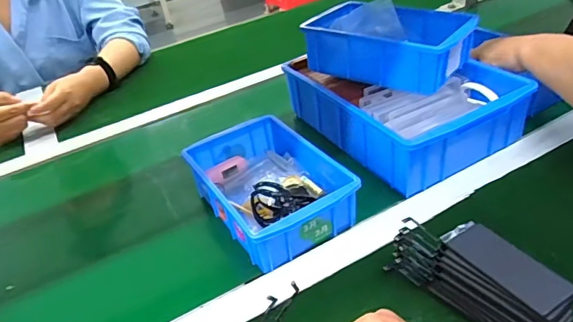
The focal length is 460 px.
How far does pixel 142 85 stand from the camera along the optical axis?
3.039 ft

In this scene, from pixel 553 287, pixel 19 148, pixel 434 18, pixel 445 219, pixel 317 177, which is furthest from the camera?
pixel 19 148

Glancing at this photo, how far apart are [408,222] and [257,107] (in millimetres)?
421

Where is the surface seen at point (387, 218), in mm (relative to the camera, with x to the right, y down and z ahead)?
(104, 59, 475)

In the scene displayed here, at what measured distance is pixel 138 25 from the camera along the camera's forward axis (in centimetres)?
100.8

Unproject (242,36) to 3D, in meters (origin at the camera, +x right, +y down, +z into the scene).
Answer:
(-0.102, -0.286, 1.057)

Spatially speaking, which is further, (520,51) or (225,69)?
(225,69)

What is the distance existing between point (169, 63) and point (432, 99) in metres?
0.62

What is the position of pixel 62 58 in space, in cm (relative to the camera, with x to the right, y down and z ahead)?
(-49.5, -22.5, 101.7)

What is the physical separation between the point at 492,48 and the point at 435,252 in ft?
1.26

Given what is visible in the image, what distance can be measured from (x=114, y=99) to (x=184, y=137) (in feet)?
0.69

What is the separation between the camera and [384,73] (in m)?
0.57

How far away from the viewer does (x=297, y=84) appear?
683 millimetres

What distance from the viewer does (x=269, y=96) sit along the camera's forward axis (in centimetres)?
78.7

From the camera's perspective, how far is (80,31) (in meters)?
1.01

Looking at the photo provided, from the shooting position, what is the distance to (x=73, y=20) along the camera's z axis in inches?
39.22

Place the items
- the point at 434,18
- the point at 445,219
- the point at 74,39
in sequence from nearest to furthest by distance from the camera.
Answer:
1. the point at 445,219
2. the point at 434,18
3. the point at 74,39

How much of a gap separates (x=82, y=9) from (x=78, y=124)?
0.33 m

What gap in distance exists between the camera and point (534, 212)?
49.1cm

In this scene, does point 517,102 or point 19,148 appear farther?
point 19,148

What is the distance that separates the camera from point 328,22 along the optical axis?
2.038 ft

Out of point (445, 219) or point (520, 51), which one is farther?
point (520, 51)

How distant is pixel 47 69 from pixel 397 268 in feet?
2.98
